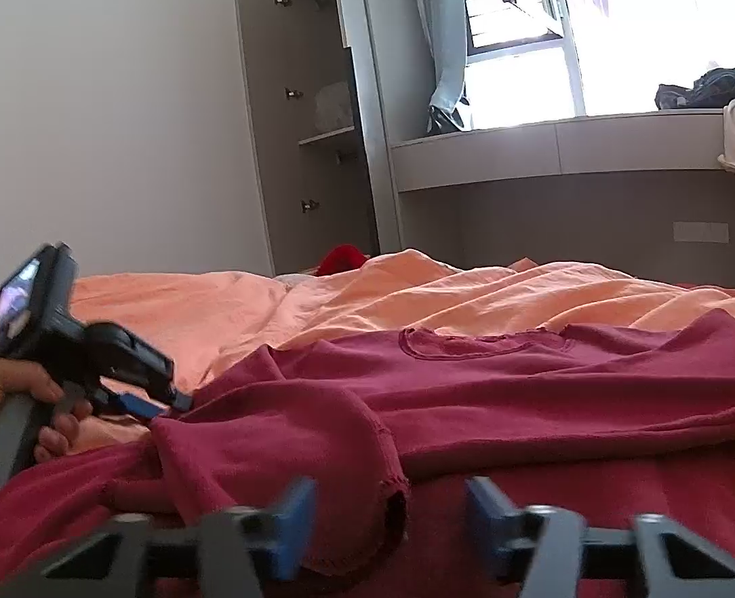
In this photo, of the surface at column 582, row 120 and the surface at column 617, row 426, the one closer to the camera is the surface at column 617, row 426.
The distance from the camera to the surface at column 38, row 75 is 4 feet.
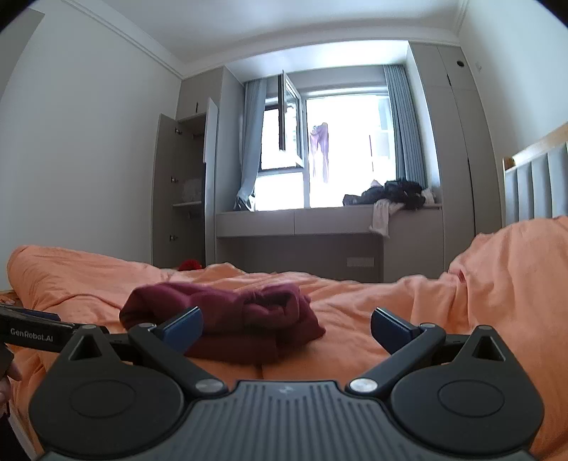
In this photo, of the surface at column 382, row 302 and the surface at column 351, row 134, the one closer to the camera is the surface at column 382, row 302.
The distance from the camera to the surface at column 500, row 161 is 5 feet.
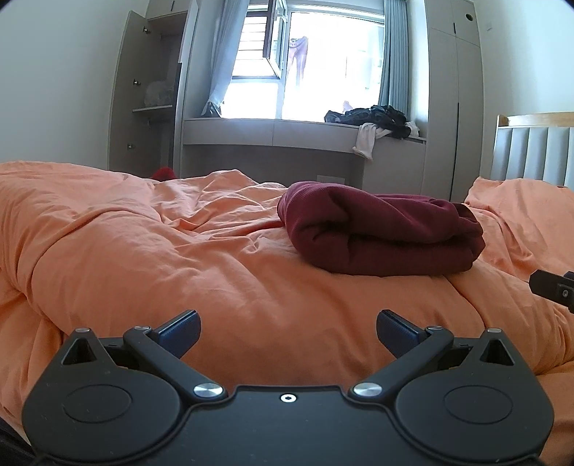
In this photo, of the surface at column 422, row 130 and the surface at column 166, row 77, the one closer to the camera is the surface at column 422, row 130.
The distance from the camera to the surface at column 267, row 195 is 2 feet.
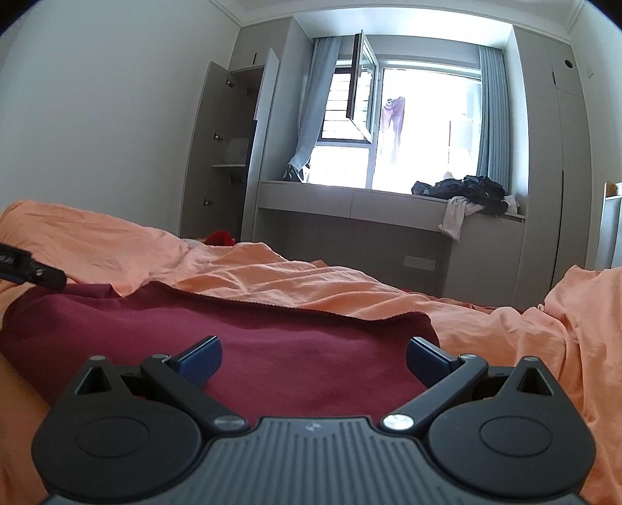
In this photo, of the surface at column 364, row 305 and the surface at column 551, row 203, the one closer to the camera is the surface at column 364, row 305.
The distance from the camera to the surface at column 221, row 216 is 8 feet.
